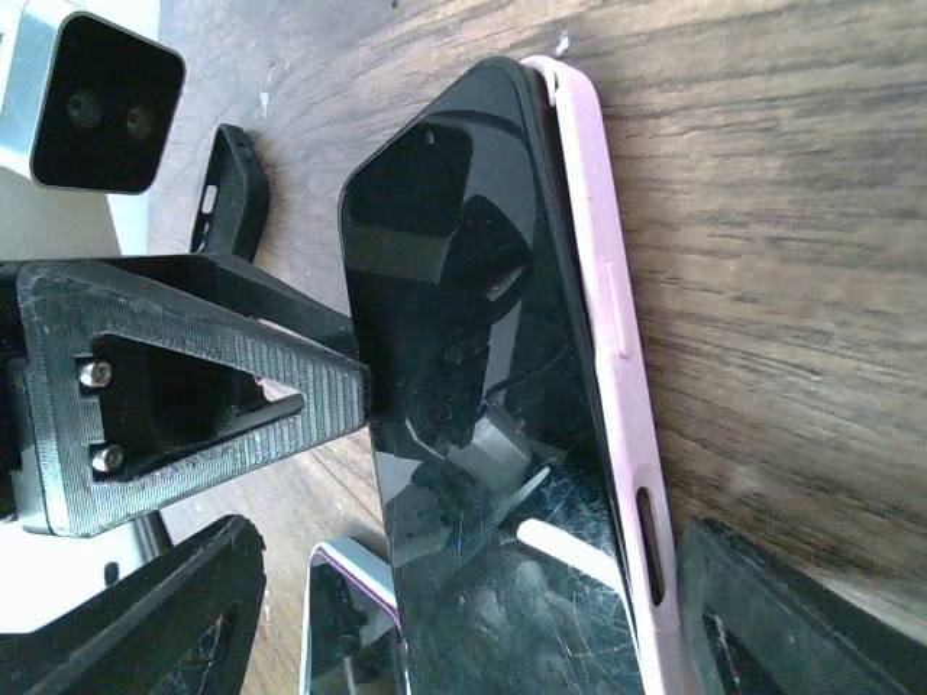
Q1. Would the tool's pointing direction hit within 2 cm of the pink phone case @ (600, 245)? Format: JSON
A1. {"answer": false}

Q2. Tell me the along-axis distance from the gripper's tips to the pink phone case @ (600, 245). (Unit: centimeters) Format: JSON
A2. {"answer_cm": 2.4}

